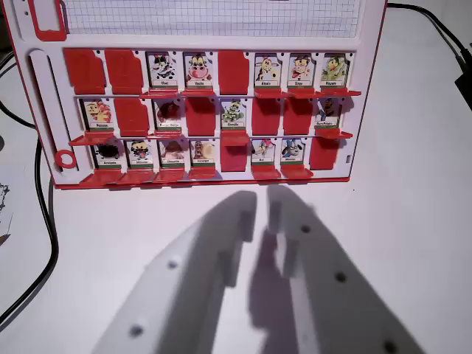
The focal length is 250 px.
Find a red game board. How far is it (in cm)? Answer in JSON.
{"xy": [206, 110], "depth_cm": 24.1}
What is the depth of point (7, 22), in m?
0.199
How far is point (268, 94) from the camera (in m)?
0.229
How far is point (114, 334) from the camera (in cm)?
20.9
